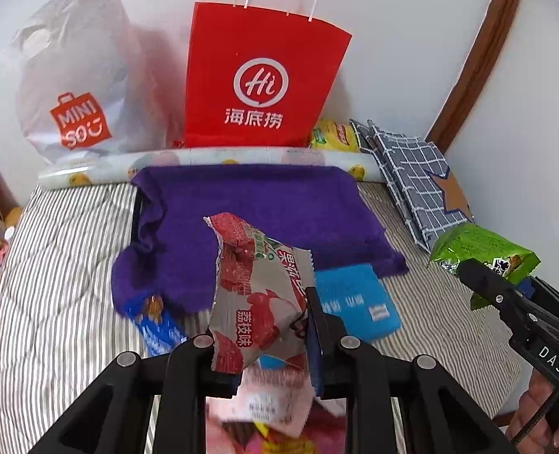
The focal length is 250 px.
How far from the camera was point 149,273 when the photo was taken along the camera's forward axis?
24.8cm

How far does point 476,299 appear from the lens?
148mm

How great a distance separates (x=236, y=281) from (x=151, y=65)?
0.443m

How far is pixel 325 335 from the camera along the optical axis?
81 millimetres

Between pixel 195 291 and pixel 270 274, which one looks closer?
pixel 270 274

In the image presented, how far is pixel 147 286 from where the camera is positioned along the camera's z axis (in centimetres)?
22.4

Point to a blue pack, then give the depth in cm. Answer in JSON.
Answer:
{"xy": [358, 304], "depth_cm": 23.3}

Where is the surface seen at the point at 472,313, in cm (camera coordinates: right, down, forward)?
(34.2, 15.1, 33.4)

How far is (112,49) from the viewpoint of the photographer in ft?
0.677

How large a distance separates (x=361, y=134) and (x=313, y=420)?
0.551 meters

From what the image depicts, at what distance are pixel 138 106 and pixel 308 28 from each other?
0.881ft

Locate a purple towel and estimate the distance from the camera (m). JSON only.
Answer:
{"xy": [264, 205], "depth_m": 0.378}

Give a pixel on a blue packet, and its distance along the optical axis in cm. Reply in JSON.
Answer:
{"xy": [157, 324], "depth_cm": 19.7}

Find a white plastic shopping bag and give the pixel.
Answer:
(75, 86)

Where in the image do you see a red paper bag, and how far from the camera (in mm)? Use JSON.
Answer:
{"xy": [264, 78], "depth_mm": 336}

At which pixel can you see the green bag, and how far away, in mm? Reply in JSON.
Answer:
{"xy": [481, 246], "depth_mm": 140}

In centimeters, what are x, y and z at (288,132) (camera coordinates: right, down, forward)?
(1.6, -16.6, 42.3)

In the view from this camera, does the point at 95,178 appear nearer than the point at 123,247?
No

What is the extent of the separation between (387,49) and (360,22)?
94 mm

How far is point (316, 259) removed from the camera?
0.332 m

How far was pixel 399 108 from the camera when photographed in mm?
562

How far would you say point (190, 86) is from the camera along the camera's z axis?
0.320 m

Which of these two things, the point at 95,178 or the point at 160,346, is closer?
the point at 160,346
